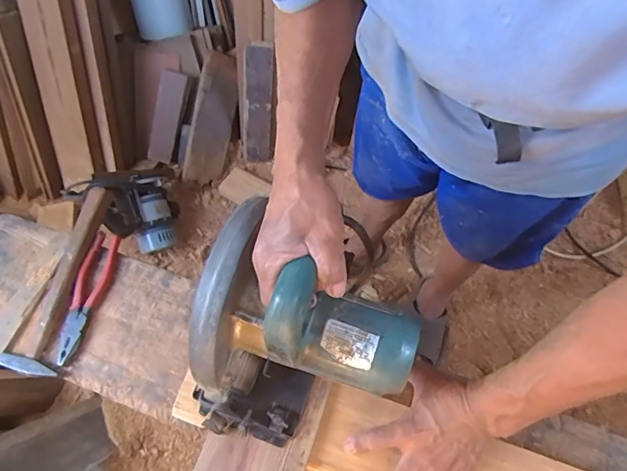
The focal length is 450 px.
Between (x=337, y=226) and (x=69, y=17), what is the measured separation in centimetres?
107.7

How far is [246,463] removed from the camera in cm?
50.3

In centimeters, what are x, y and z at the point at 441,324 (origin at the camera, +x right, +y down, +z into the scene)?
(33.1, 23.2, 119.9)

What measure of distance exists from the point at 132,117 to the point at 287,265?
1116 mm

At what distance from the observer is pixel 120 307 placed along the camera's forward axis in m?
0.617

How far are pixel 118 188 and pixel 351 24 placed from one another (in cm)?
84.5

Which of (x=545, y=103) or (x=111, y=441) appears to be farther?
(x=111, y=441)

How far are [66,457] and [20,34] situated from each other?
1.013 m

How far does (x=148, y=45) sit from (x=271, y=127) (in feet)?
1.394

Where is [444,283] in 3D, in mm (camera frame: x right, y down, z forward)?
(303, 112, 1069)

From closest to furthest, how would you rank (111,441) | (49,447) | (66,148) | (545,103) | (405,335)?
(545,103), (405,335), (49,447), (111,441), (66,148)

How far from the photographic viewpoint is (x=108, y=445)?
3.096 ft

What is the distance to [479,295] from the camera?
1256 mm

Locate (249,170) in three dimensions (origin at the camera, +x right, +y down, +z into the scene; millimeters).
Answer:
(-203, -202, 1407)

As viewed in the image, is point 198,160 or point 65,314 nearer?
point 65,314

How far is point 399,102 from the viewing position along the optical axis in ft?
2.059

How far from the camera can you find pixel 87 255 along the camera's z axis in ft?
2.093

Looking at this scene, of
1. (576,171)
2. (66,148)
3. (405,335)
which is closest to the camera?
(405,335)

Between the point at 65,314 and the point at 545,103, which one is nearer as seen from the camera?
the point at 545,103

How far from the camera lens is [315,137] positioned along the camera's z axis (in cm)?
40.9

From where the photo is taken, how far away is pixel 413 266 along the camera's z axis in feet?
4.227

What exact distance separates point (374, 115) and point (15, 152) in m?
1.112

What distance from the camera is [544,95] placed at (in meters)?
0.353
